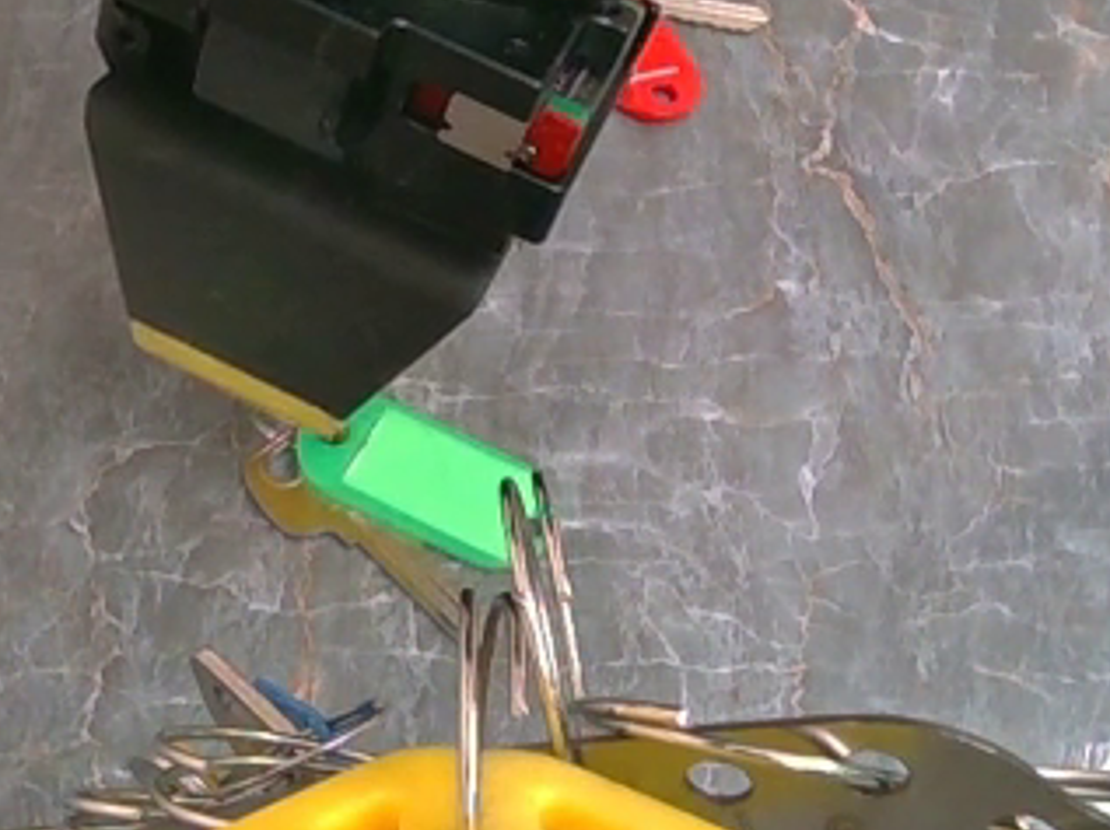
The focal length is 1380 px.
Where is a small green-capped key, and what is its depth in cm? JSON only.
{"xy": [404, 467], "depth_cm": 22.8}
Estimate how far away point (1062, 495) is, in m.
0.25
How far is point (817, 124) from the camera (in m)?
0.30
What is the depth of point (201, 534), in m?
0.24
